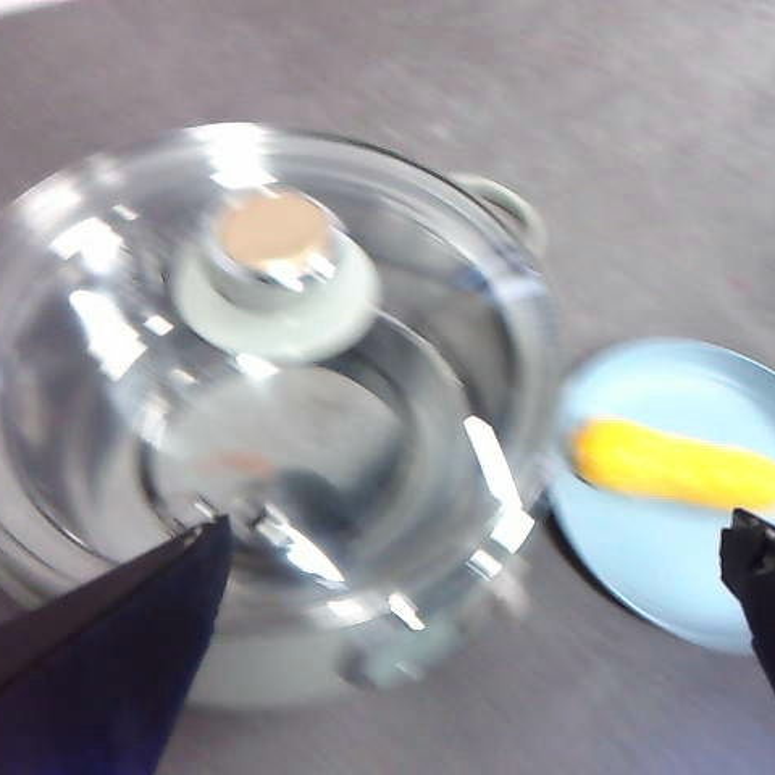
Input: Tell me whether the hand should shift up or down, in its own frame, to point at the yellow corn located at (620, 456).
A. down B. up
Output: A.
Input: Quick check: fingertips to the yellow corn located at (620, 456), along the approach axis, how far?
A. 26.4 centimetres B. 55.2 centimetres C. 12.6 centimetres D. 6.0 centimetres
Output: A.
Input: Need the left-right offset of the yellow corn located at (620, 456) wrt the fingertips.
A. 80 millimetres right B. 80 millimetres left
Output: A.
